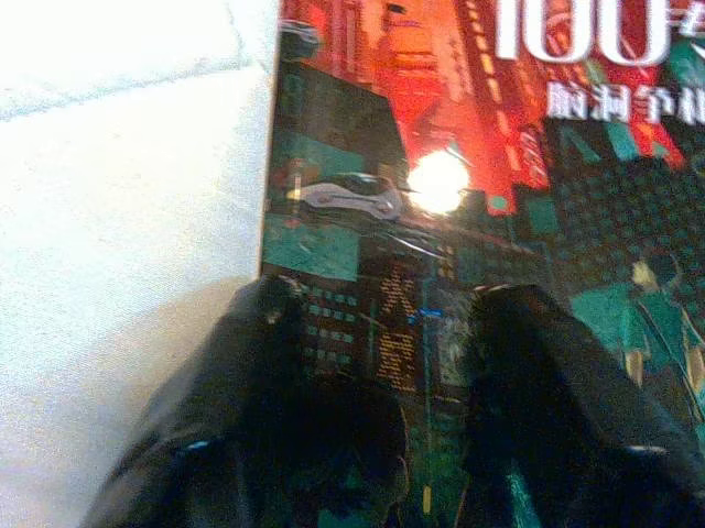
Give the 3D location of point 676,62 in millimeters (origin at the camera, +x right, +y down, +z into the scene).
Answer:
(86, -55, 119)

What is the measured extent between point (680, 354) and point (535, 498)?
5.8cm

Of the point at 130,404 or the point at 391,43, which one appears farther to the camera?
the point at 391,43

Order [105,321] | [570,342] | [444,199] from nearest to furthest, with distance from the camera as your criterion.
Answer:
[570,342], [105,321], [444,199]

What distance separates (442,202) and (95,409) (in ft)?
0.284

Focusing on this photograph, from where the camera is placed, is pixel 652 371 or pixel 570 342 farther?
pixel 652 371

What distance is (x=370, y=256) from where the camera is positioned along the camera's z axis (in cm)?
10.5

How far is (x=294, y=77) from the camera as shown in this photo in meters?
0.112

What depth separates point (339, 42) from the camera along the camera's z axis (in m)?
0.114

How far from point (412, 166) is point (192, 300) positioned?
0.061 meters

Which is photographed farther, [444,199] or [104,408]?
[444,199]

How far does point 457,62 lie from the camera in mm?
117

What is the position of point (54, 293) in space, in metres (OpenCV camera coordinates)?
(-0.061, 0.006, 0.089)

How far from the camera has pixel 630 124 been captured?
0.117m

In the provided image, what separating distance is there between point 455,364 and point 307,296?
36mm

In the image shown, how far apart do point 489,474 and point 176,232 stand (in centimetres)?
8.3

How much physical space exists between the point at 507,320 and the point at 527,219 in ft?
0.125

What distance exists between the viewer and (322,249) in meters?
0.104

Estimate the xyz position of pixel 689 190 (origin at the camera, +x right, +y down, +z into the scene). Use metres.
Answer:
(0.085, -0.019, 0.114)

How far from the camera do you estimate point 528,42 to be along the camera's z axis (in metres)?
0.120

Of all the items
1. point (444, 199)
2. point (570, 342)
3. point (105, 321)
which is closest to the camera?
point (570, 342)

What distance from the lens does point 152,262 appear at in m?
0.096

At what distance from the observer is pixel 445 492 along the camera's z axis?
9.1 cm
